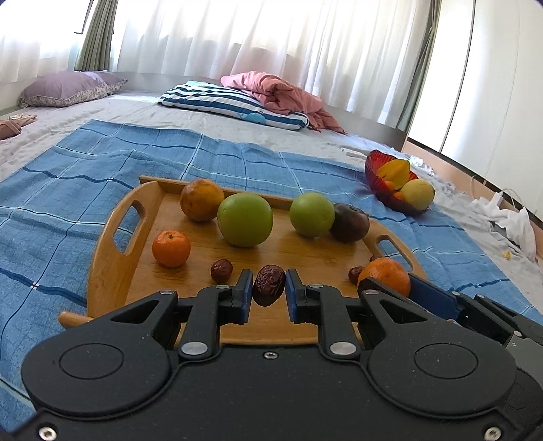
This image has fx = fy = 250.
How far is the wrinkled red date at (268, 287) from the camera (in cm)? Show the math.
Physical size ≈ 2.4 cm
Edge pixels: (264, 306), (274, 264)
Size in the image = sqrt((274 - 264)^2 + (306 - 264)^2) = 43 px
Depth = focal length * physical size / size in the image = 250 * 2.4 / 43 = 14.0 cm
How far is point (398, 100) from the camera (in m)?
1.64
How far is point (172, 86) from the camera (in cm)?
139.1
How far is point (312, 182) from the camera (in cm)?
54.1
